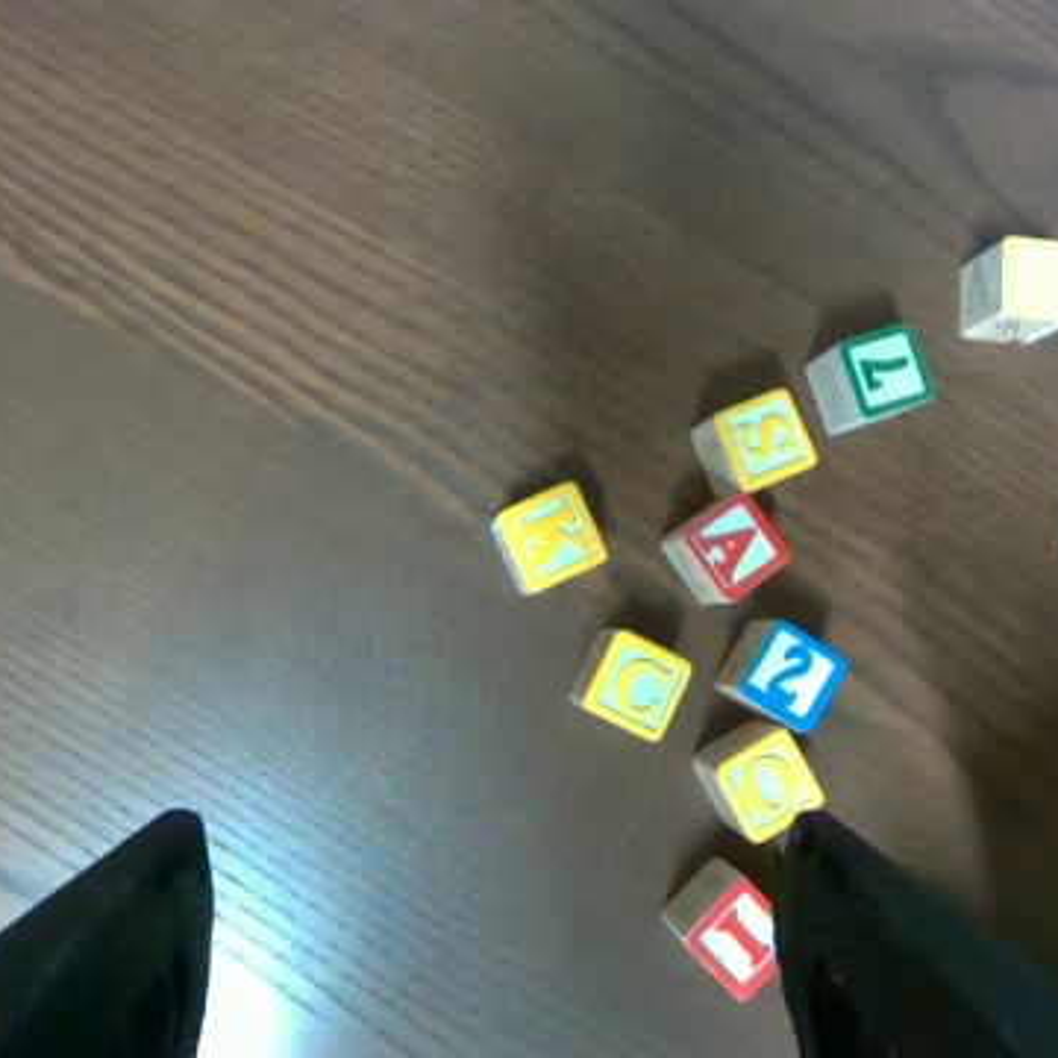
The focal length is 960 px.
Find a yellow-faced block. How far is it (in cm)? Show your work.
Position in the image: (548, 539)
Endpoints: (506, 557), (592, 519)
Span in the image = √((592 − 506)² + (557 − 519)²) = 94 px
True span ≈ 3.2 cm
Distance from the camera = focal length × true span ÷ span in the image = 960 × 3.2 ÷ 94 = 32.7 cm
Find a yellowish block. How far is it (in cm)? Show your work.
Position in the image: (756, 777)
Endpoints: (718, 804), (801, 755)
Span in the image = √((801 − 718)² + (804 − 755)²) = 96 px
True span ≈ 3.4 cm
Distance from the camera = focal length × true span ÷ span in the image = 960 × 3.4 ÷ 96 = 34.0 cm
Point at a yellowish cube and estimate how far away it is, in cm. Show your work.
Position in the image: (756, 451)
Endpoints: (737, 407), (770, 482)
Span in the image = √((770 − 737)² + (482 − 407)²) = 82 px
True span ≈ 2.9 cm
Distance from the camera = focal length × true span ÷ span in the image = 960 × 2.9 ÷ 82 = 34.0 cm
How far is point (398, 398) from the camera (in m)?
0.36
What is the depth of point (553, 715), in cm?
35.3
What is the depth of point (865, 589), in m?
0.37
